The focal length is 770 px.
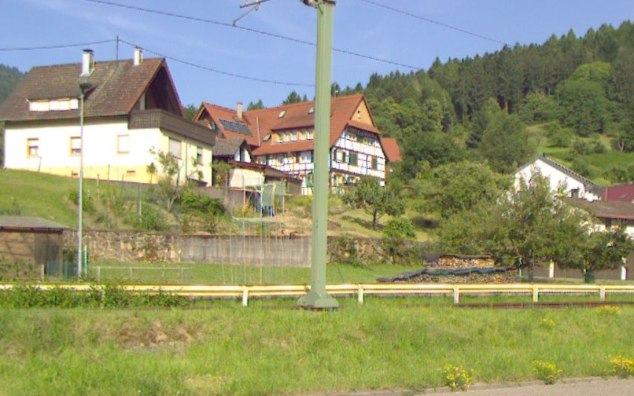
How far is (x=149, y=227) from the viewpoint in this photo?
40743 mm

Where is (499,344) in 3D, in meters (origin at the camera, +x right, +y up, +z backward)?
(3.03, -2.33, -12.60)

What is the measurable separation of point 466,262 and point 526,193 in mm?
7785

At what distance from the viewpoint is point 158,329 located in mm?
11553

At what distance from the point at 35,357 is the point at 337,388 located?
3.66 meters

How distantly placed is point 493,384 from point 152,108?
50.7m

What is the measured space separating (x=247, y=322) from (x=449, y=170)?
51792 mm

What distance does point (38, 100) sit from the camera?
201 feet

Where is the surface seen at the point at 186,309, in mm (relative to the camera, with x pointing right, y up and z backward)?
(-2032, -1683, -11971)

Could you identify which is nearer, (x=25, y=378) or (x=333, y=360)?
(x=25, y=378)

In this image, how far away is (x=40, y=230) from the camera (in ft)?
110

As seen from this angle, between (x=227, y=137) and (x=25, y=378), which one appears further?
(x=227, y=137)

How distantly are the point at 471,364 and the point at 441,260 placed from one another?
76.0 feet

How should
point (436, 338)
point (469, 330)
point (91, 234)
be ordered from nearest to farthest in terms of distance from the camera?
point (436, 338) < point (469, 330) < point (91, 234)

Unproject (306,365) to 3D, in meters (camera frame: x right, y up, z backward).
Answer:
(-0.15, -2.20, -10.41)

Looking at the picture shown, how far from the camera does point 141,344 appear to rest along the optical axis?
402 inches

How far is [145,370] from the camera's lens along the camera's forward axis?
9238mm

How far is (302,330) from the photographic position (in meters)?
11.9

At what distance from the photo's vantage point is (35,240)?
35.4 meters

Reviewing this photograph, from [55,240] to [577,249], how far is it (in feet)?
96.3

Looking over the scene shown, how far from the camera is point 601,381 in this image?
35.4 ft

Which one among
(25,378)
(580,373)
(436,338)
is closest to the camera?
(25,378)

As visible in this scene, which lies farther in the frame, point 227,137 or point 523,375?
point 227,137
